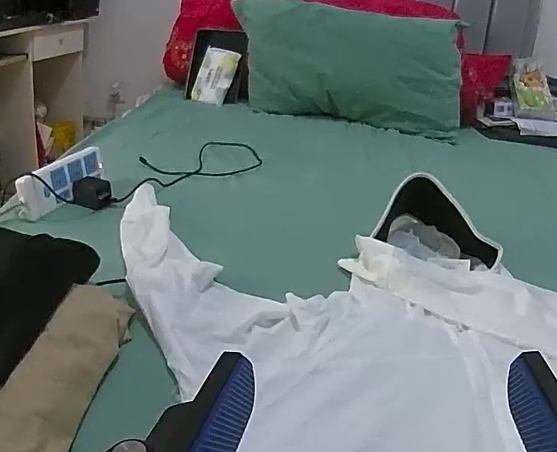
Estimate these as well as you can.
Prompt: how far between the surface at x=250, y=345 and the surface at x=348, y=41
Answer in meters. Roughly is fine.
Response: They're about 1.0 m apart.

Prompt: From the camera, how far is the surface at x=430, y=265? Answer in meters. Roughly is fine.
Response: It's roughly 0.6 m from the lens.

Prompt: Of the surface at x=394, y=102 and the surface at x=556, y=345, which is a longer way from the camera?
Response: I'd go with the surface at x=394, y=102.

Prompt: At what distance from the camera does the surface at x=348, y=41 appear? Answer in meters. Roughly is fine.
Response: 1.3 m, roughly.

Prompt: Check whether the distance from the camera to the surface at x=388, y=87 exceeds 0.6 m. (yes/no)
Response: yes

